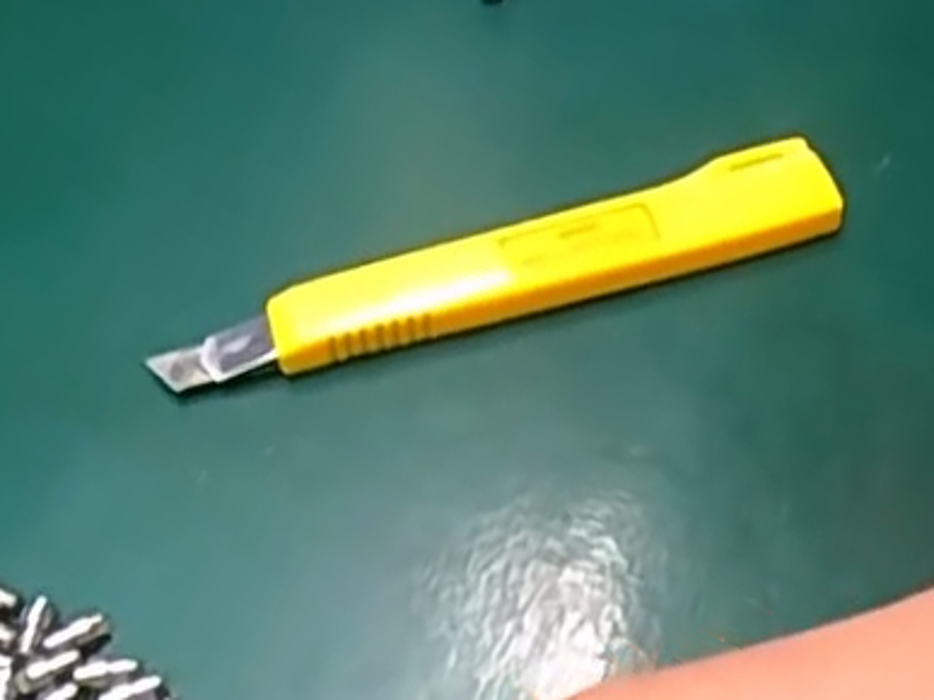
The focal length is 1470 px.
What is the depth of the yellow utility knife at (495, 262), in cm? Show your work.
Edge pixels: (157, 378), (833, 177)
Actual size across the line of sight ~ 13.8 cm
Size in the image = sqrt((833 - 157)**2 + (378 - 177)**2) = 705 px
Distance from the camera = focal length * actual size / size in the image = 1470 * 13.8 / 705 = 28.8 cm
